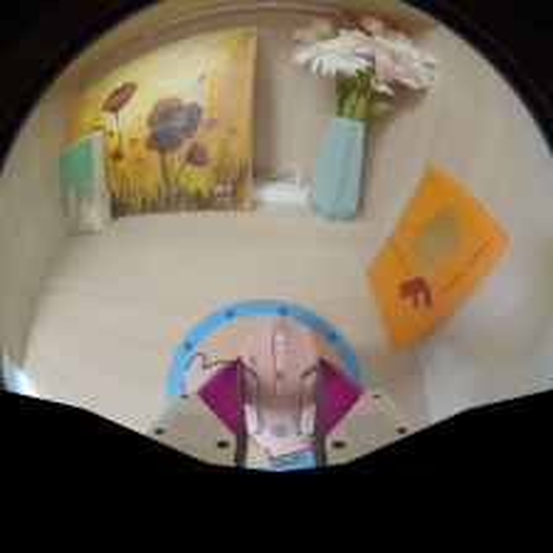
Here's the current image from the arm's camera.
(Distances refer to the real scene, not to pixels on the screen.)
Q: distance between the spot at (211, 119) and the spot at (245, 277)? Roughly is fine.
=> 278 millimeters
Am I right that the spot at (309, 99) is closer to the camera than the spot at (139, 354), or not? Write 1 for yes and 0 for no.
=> 0
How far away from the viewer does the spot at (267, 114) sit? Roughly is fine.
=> 342 millimeters
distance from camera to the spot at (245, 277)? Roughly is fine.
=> 299 millimeters
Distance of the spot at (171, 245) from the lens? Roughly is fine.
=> 334 millimeters
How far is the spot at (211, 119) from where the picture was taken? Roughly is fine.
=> 283 millimeters
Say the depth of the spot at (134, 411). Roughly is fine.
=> 162 millimeters
